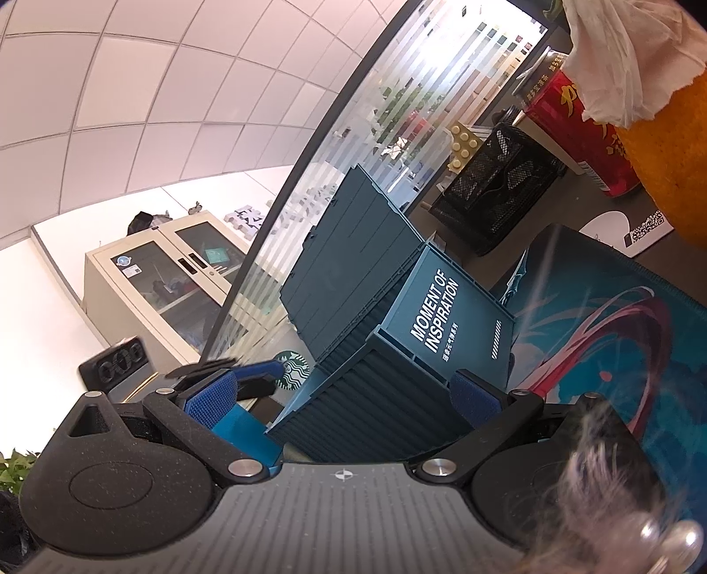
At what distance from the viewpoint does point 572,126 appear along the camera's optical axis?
0.532ft

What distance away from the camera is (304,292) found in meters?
0.37

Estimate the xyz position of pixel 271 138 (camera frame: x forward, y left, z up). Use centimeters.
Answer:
(344.6, 83.5, 179.1)

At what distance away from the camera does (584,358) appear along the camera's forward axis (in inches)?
5.36

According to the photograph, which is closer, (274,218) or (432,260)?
(432,260)

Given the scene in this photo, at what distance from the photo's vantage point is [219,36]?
181.0 cm

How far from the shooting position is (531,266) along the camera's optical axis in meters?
0.27

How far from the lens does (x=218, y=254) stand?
5.496ft

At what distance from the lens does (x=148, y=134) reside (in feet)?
6.54

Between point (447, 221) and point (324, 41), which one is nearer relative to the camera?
point (447, 221)

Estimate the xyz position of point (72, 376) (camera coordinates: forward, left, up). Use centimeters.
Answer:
(108.9, 123.9, -37.9)

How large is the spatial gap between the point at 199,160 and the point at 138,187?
0.69 metres

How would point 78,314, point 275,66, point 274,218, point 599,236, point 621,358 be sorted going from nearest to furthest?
point 621,358
point 599,236
point 274,218
point 78,314
point 275,66

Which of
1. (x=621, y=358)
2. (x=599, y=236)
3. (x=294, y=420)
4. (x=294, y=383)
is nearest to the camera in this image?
(x=621, y=358)

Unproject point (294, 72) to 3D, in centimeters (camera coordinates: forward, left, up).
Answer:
(285.3, 51.6, 231.9)

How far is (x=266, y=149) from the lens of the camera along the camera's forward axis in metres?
3.54

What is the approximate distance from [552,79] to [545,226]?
0.19m

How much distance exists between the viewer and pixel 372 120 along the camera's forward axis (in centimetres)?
51.8

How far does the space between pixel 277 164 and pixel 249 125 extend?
97.6 cm

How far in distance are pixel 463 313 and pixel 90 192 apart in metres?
2.66

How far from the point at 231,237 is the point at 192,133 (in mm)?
1353

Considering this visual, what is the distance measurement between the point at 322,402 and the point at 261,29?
303.5 cm

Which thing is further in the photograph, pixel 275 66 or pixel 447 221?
pixel 275 66
